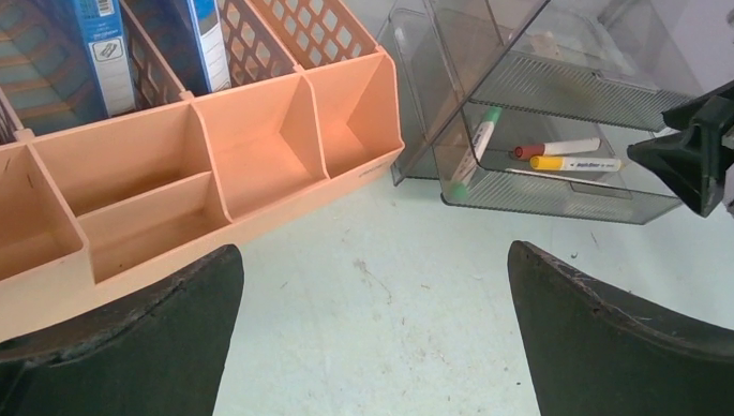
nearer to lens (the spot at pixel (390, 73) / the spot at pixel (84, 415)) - the spot at pixel (84, 415)
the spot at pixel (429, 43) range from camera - 37.4 centimetres
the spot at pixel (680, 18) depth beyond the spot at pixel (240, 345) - 44.0 centimetres
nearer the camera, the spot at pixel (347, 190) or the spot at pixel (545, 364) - the spot at pixel (545, 364)
